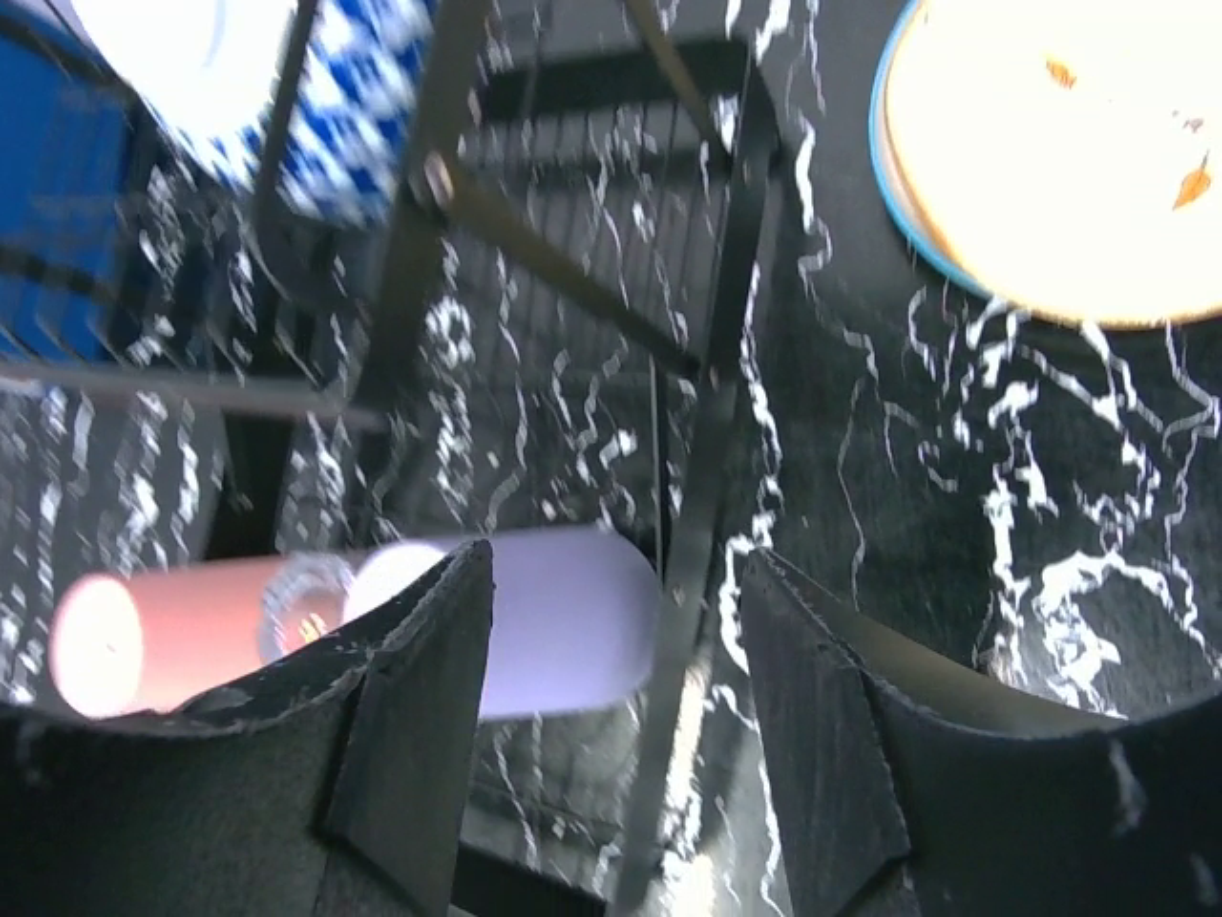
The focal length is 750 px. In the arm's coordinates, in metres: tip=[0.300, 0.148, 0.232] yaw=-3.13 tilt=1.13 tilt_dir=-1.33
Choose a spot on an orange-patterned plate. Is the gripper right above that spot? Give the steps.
Orange-patterned plate: pixel (1070, 153)
Going straight down, the gripper lands at: (826, 594)
Gap right in the image ≈ 0.117 m
Gap up in the image ≈ 0.179 m
Image right, in the arm's axes = (cos(yaw), sin(yaw)) = (cos(-3.13), sin(-3.13)) = (-1.000, -0.012)
Image up, in the arm's axes = (-sin(yaw), cos(yaw)) = (0.012, -1.000)
Move = gap right * image right + gap up * image up = 0.117 * (-1.000, -0.012) + 0.179 * (0.012, -1.000) = (-0.115, -0.180) m
New position = tip + move = (0.300, 0.148) + (-0.115, -0.180) = (0.185, -0.032) m
Distance to move = sqrt((-0.115)^2 + (-0.180)^2) = 0.214 m
Lined up (within 0.02 m)? 0.214 >= 0.02, so no
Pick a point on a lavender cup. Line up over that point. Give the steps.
Lavender cup: pixel (545, 621)
Going straight down, the gripper lands at: (826, 594)
Gap right in the image ≈ -0.083 m
Gap up in the image ≈ -0.011 m
Image right, in the arm's axes = (cos(yaw), sin(yaw)) = (cos(-3.13), sin(-3.13)) = (-1.000, -0.012)
Image up, in the arm's axes = (-sin(yaw), cos(yaw)) = (0.012, -1.000)
Move = gap right * image right + gap up * image up = -0.083 * (-1.000, -0.012) + (-0.011) * (0.012, -1.000) = (0.083, 0.012) m
New position = tip + move = (0.300, 0.148) + (0.083, 0.012) = (0.383, 0.160) m
Distance to move = sqrt(0.083^2 + 0.012^2) = 0.084 m
Lined up before moving (within 0.02 m)? 0.084 >= 0.02, so no
